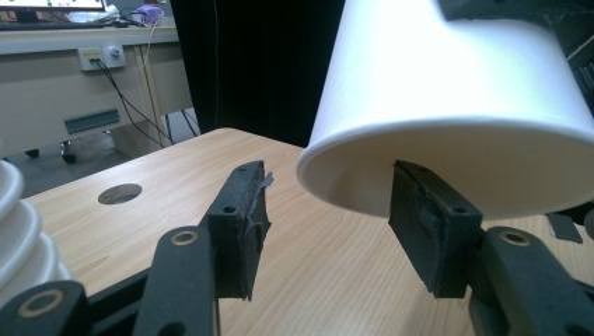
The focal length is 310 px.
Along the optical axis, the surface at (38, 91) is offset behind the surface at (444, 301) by 895 mm.
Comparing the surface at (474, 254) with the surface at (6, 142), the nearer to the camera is the surface at (474, 254).
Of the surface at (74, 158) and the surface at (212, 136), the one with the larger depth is the surface at (74, 158).
